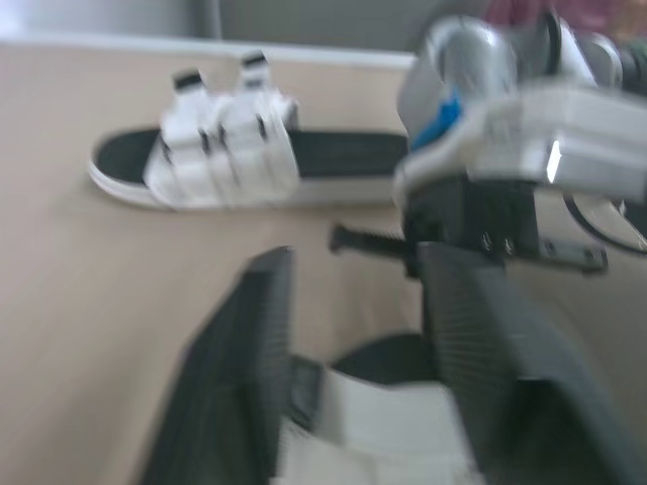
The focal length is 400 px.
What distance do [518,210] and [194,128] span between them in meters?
0.212

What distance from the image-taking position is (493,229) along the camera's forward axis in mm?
164

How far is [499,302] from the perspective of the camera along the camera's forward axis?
0.069 metres

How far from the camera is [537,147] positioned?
125 millimetres

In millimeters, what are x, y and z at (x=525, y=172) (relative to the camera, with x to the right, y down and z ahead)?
(62, -22, 127)

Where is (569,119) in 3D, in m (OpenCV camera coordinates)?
(0.072, -0.036, 0.120)

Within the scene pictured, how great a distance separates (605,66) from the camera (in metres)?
0.232

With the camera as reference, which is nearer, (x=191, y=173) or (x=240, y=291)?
(x=240, y=291)

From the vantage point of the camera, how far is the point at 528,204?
167 mm

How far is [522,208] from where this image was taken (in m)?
0.166

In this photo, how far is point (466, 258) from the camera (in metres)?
0.085

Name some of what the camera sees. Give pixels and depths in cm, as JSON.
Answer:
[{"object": "sandal", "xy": [227, 152], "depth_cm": 27.4}]

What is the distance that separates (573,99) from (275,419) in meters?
0.121

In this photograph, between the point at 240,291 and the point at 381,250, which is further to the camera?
the point at 381,250

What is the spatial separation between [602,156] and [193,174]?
0.233m

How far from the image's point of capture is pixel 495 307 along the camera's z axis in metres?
0.067

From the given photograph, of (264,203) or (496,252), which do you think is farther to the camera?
(264,203)

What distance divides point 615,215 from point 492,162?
0.274 meters
